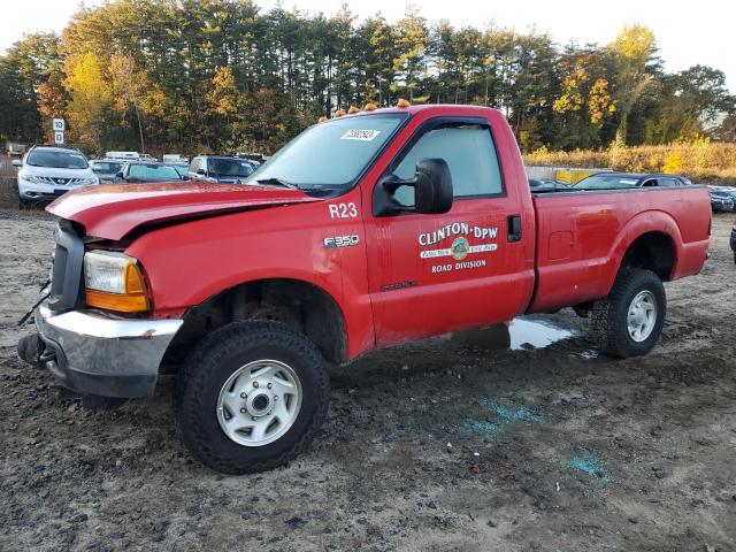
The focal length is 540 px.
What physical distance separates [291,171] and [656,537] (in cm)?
302

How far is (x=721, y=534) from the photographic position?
2.61m

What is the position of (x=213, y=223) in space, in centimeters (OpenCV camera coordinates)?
(-79, -27, 277)

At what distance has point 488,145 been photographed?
3.98 m

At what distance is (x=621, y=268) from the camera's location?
16.8 ft

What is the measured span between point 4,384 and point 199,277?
2330 mm

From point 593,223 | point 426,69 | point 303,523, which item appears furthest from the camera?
point 426,69

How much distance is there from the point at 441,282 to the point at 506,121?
140cm

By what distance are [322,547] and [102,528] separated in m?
1.02

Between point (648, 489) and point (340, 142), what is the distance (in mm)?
2853

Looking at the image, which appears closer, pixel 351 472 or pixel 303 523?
pixel 303 523

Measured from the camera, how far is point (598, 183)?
15094mm

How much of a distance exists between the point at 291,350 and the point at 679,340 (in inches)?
185

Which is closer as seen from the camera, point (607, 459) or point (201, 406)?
point (201, 406)

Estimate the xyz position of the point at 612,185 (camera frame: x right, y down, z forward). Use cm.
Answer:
(663, -245, 1468)

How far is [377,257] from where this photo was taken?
10.8ft

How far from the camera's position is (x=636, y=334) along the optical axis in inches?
204

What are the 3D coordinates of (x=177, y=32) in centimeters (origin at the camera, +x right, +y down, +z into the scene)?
(-2250, -2875, 6394)

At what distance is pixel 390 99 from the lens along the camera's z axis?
2451 inches

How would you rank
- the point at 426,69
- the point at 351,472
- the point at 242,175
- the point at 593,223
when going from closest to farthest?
the point at 351,472
the point at 593,223
the point at 242,175
the point at 426,69

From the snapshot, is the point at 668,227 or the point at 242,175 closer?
the point at 668,227

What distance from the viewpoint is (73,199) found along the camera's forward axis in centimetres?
314

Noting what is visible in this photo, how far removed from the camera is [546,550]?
2.46m
